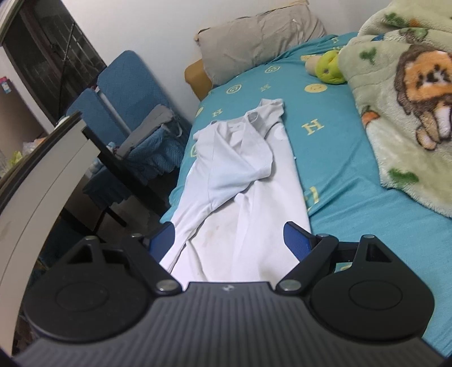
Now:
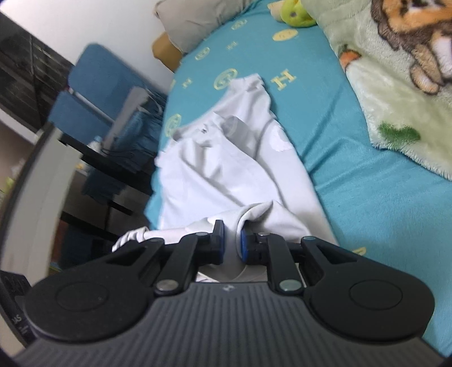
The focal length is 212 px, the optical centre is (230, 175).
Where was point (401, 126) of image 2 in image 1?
[405, 171]
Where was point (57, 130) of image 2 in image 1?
[82, 120]
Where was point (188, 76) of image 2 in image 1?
[217, 107]
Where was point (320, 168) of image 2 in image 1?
[339, 198]
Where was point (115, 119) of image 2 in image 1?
[132, 130]
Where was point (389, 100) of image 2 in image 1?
[398, 152]
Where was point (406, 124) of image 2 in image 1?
[408, 170]
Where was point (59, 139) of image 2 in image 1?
[82, 130]
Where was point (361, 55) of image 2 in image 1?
[379, 116]
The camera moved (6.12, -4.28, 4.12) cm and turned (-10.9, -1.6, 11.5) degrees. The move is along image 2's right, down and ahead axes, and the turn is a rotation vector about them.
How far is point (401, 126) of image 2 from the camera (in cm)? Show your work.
Match in image 1: (405, 171)
Lens distortion: too large to triangulate
Depth by eye ≈ 15.4 cm
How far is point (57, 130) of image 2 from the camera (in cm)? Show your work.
Match in image 1: (82, 120)
Lens distortion: too large to triangulate
Depth by eye ≈ 60.4 cm
